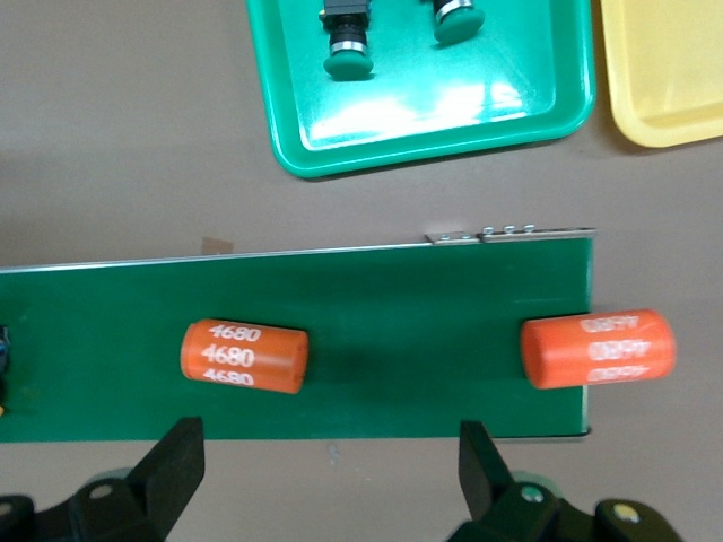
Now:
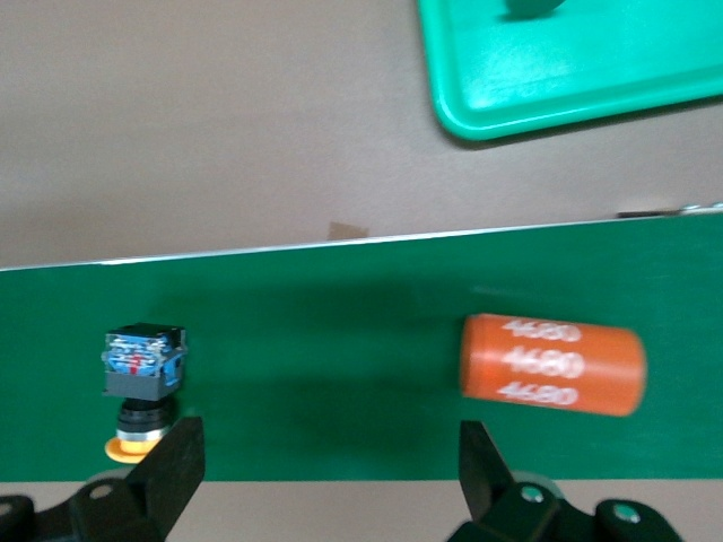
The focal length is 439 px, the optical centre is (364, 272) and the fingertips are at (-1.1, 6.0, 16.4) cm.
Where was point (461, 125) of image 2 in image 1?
[293, 166]
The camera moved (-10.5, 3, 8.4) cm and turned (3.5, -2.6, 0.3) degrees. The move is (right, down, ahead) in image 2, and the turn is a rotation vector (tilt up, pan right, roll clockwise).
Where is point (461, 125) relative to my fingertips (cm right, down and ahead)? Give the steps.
Match in image 1: (293, 166)
Lens distortion: small
With the camera's turn undone = (293, 166) rotated by (-3.5, 2.6, -0.3) degrees = (314, 195)
Disparity in x = 314 - 461 = -147 px
Pixels from centre = 314 - 364 = -50 px
Depth = (focal length * move right - pixels from centre * move ahead) / disparity = (439 * (-10.5) - (-50) * 8.4) / (-147) = (-4609.5 - (-420)) / (-147) = -4189.5 / (-147) = 28.5 cm
Right of the camera = (x - centre x) * depth / focal length = (461 - 364) * 28.5 / 439 = 6.3 cm
Down from the camera = (y - centre y) * depth / focal length = (125 - 272) * 28.5 / 439 = -9.5 cm
Offset = (right, down, depth) - fingertips = (6.3, -9.5, 28.5) - (-1.1, 6.0, 16.4) = (7.4, -15.5, 12.1) cm
Would closing now pinch that exact spot? no
